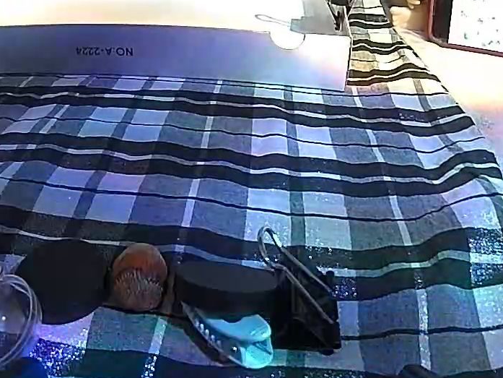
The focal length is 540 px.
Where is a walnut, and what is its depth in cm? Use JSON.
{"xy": [139, 276], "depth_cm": 17.4}
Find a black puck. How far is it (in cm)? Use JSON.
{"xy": [227, 288], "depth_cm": 16.3}
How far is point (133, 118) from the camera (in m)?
0.278
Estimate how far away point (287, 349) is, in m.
0.166
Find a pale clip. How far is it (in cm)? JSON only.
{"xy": [233, 334], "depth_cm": 15.9}
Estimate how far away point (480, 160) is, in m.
0.234
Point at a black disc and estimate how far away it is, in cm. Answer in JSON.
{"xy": [61, 280], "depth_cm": 17.8}
